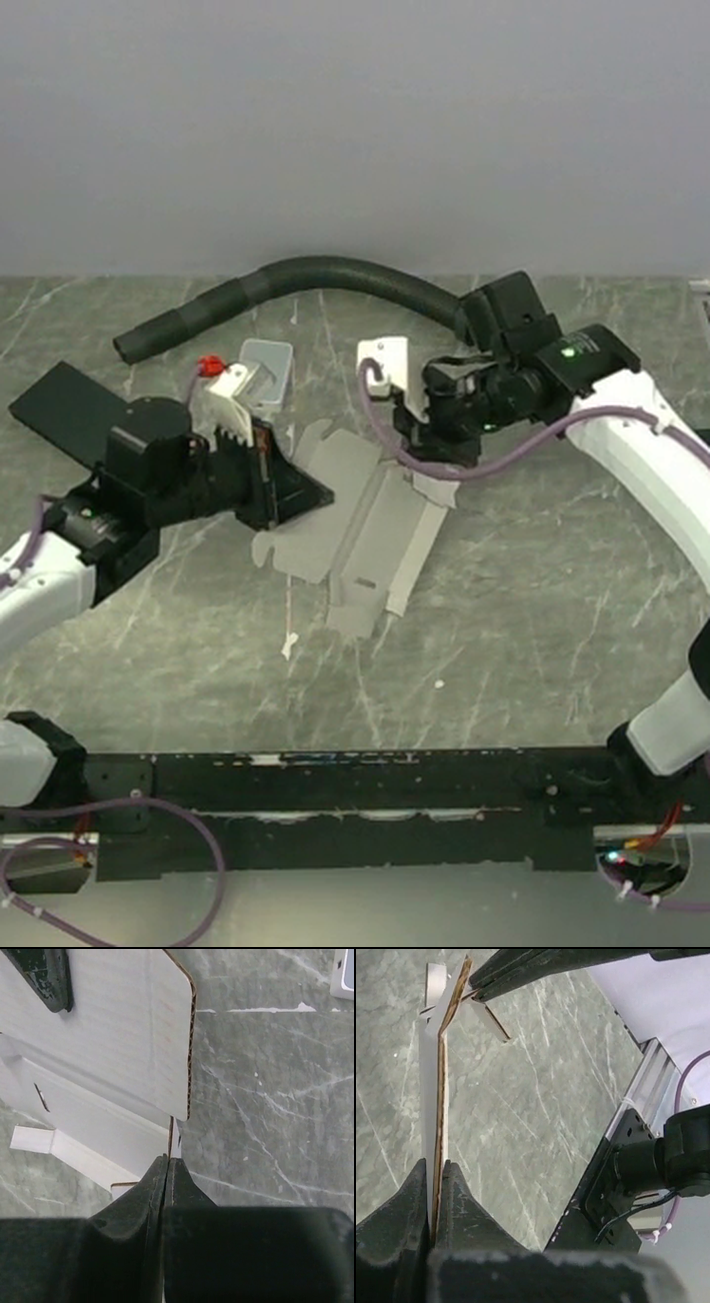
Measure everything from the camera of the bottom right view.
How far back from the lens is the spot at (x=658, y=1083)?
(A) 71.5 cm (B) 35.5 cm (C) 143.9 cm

A

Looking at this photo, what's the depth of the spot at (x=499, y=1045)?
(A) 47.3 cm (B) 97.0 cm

A

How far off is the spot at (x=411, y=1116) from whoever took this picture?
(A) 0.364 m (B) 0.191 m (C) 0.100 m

A

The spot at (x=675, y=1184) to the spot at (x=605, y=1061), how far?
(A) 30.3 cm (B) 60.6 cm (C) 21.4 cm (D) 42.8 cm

C

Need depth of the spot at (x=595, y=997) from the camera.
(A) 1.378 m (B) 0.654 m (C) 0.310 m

B

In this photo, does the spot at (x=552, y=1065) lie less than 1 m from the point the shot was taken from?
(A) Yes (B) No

A

